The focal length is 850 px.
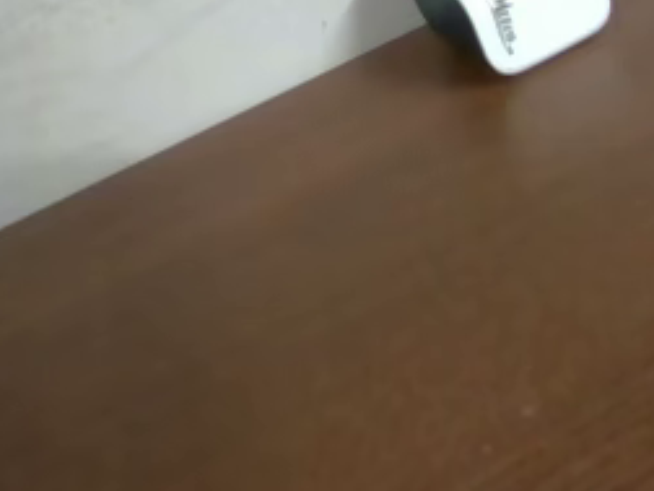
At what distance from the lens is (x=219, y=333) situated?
43.0 centimetres

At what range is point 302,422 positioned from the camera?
1.179 feet

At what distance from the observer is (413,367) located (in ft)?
1.184

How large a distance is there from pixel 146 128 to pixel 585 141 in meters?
0.328

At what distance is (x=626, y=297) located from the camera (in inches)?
13.67

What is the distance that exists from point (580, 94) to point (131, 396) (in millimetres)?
296

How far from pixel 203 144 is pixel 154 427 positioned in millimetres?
274

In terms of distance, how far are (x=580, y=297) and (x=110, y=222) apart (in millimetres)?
335

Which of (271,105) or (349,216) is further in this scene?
(271,105)

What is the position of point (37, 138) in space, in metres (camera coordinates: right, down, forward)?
(-0.213, -0.078, 0.608)

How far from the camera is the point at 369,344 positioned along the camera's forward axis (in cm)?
38.2

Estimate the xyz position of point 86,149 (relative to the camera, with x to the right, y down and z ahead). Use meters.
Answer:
(-0.180, -0.072, 0.621)

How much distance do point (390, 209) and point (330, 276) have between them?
0.056 m

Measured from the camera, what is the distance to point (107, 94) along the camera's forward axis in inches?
23.83

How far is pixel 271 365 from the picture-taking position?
1.297 ft

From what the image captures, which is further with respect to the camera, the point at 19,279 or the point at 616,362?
the point at 19,279

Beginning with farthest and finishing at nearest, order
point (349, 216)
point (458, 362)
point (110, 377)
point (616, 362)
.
point (349, 216) → point (110, 377) → point (458, 362) → point (616, 362)

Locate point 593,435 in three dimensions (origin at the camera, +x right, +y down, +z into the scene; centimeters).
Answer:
(9.3, 6.6, 30.4)

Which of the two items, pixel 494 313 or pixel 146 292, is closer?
pixel 494 313

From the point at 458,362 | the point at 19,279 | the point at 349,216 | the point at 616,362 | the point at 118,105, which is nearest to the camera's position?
the point at 616,362

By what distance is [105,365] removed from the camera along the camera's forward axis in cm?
44.3

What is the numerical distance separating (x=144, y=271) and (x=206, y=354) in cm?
10.5

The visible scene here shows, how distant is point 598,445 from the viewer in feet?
0.982
